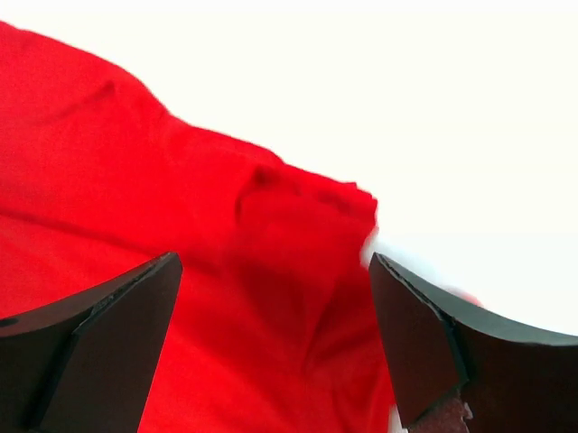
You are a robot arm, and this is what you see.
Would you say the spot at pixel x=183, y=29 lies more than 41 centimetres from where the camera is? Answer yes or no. No.
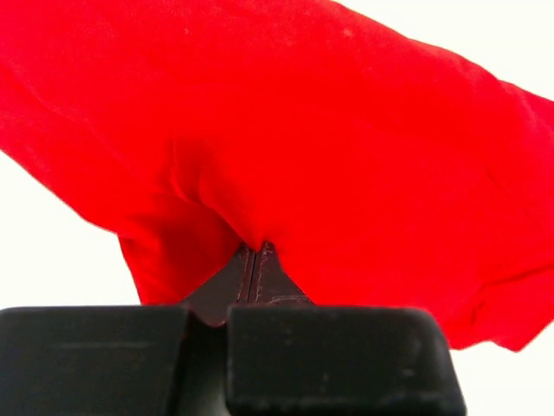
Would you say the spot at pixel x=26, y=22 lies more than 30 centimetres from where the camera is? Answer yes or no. No.
